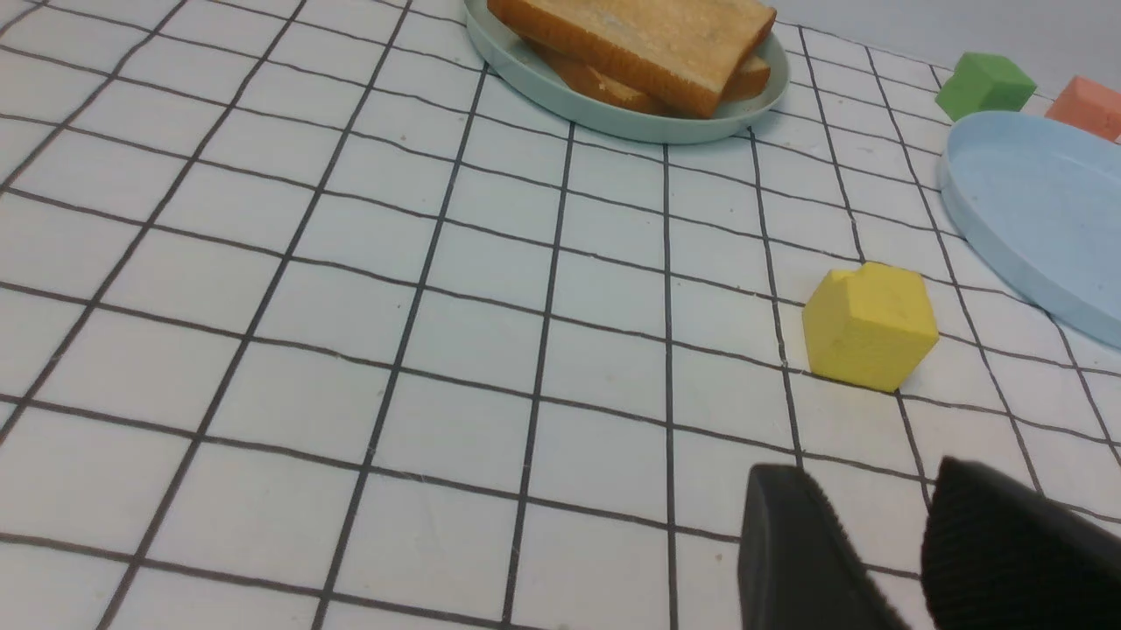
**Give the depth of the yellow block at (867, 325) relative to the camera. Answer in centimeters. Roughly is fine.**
Looks like 28 centimeters.

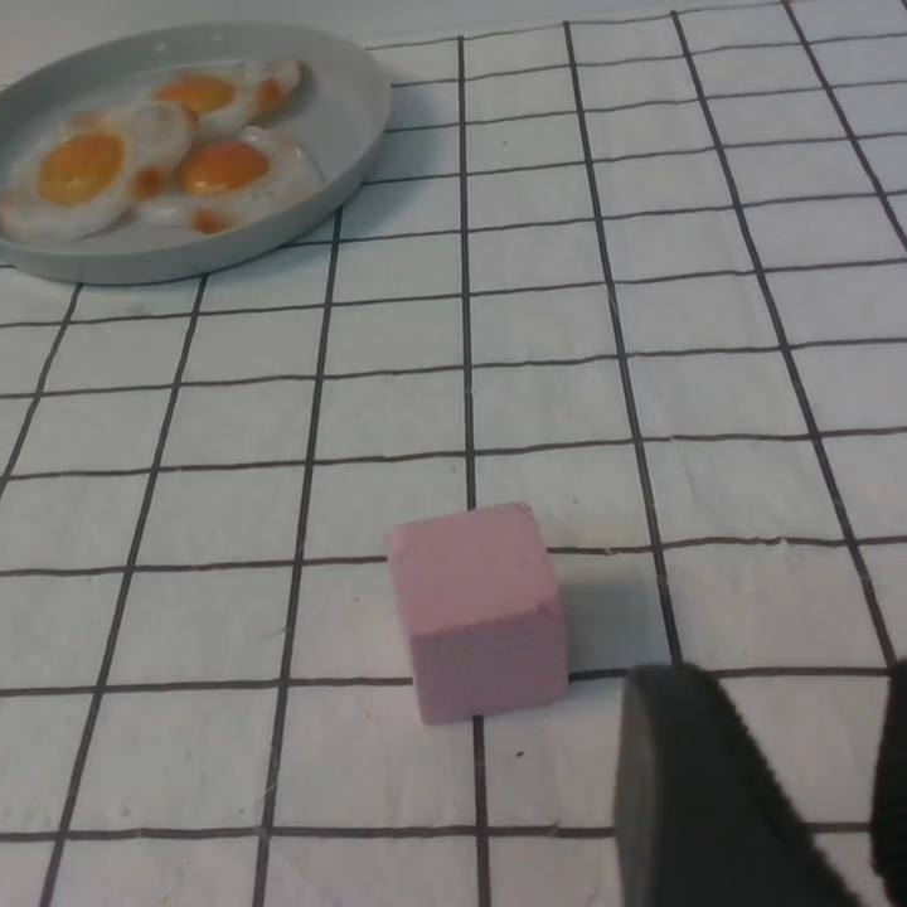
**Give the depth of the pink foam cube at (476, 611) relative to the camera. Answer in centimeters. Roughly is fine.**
Looks like 25 centimeters.

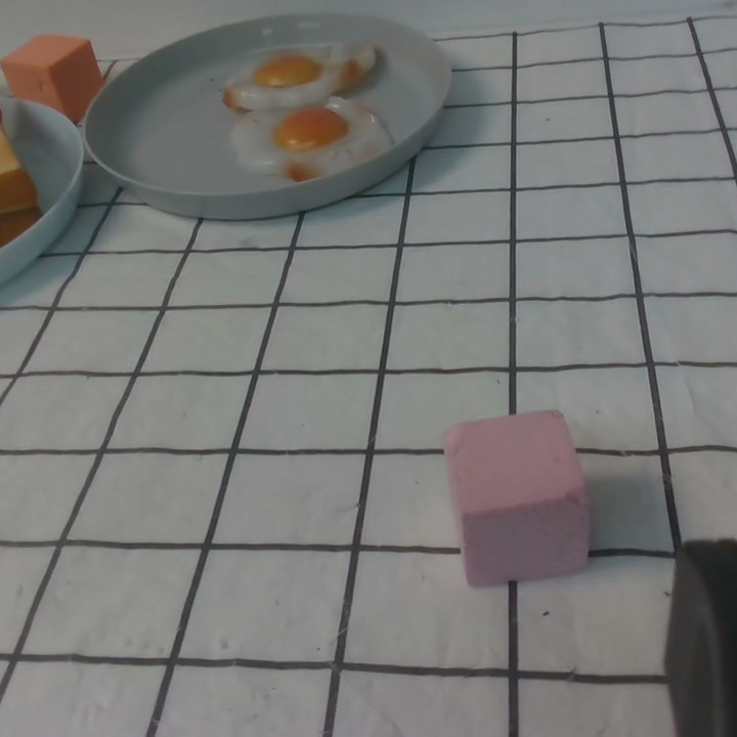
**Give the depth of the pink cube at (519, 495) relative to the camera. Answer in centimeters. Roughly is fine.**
Looks like 25 centimeters.

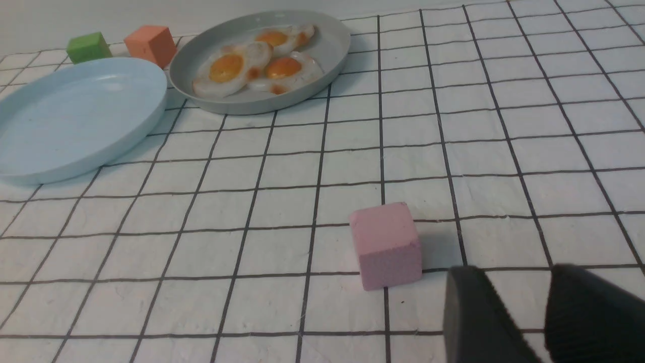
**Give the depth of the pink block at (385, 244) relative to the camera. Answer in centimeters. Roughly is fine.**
Looks like 25 centimeters.

